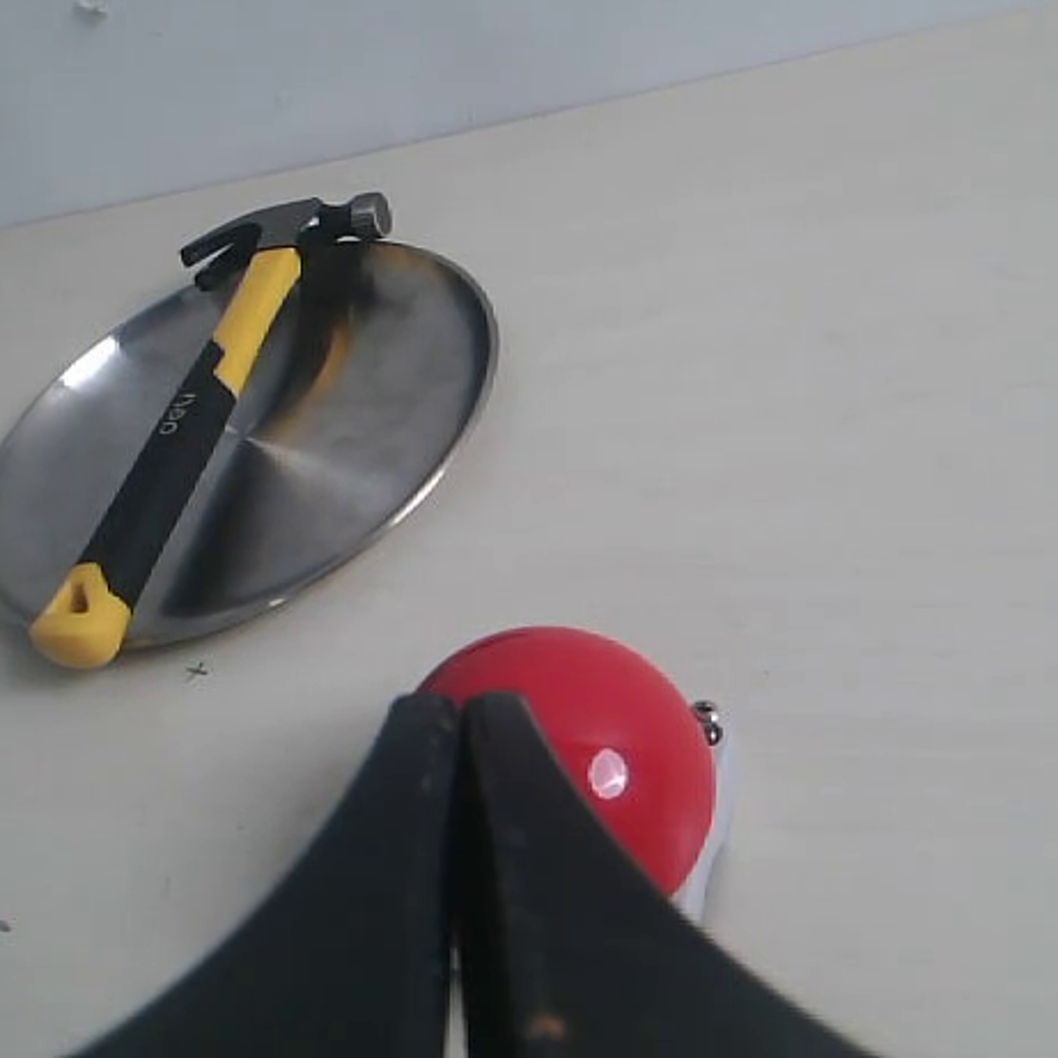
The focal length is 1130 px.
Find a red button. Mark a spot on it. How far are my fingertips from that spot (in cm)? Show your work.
Where the fingertips would meet: pixel (467, 781), depth ≈ 12.0 cm
Red button: pixel (609, 747), depth ≈ 29.6 cm
Forward = object depth - fingertip depth = 29.6 - 12.0 = 17.6 cm
Right of the fingertips ≈ 3.9 cm
Down from the fingertips ≈ 4.0 cm
Total distance = sqrt(forward^2 + right^2 + down^2) = sqrt(17.6^2 + 3.9^2 + 4.0^2) = 18.5 cm
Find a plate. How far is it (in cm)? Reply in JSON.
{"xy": [340, 416], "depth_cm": 50.8}
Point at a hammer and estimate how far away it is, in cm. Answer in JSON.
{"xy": [193, 416], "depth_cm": 47.0}
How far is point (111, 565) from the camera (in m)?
0.42
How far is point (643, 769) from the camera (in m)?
0.29
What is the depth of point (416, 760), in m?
0.10
